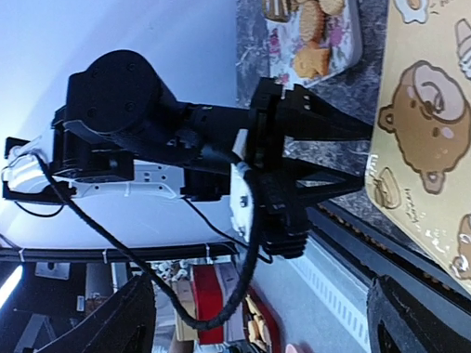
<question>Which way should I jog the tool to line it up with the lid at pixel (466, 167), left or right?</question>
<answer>Right</answer>
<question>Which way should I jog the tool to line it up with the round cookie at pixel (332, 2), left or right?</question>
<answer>Right</answer>
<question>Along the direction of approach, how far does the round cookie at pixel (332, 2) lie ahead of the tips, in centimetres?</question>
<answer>About 24.7 centimetres</answer>
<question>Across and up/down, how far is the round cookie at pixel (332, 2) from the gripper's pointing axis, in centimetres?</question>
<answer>Right by 6.7 centimetres, up by 7.9 centimetres</answer>
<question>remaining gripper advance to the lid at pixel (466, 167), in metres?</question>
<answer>About 0.066 metres</answer>
